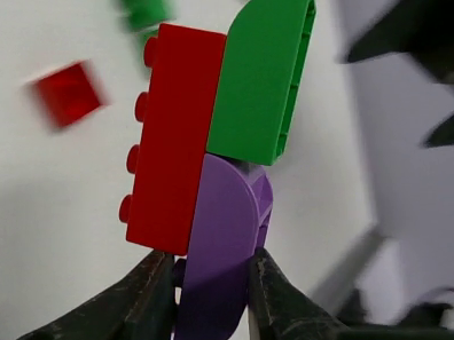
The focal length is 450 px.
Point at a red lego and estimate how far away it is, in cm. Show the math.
Position in the image: (184, 57)
Edges: (148, 246), (188, 27)
Size in the image = sqrt((188 - 148)^2 + (246 - 27)^2) = 223 px
True size ≈ 6.2 cm
Distance = focal length * true size / size in the image = 450 * 6.2 / 223 = 12.5 cm
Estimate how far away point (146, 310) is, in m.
0.09
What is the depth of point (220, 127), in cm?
12.2
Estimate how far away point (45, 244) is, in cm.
28.6
